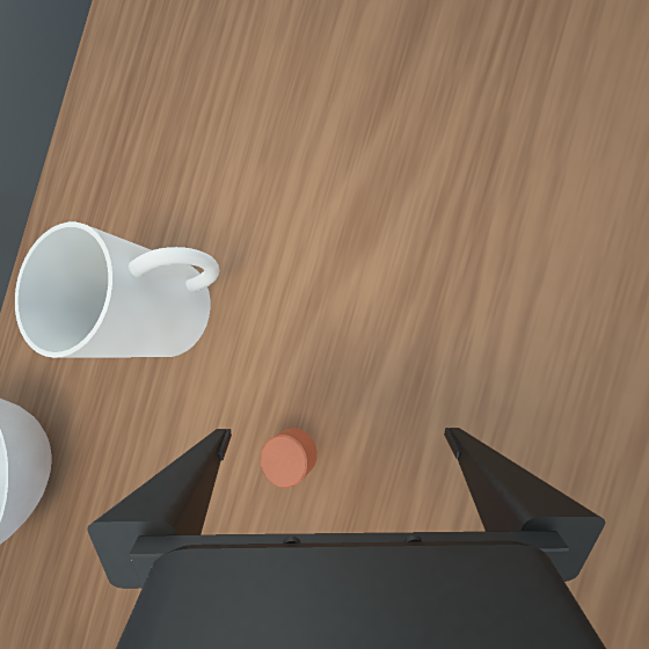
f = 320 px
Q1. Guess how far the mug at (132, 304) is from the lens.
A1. 19.1 cm

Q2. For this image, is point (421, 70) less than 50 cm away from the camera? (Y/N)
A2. Y

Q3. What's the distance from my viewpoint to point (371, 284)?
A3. 22.0 cm

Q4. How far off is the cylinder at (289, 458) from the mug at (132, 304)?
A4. 13.5 cm

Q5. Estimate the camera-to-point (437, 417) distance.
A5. 19.9 cm

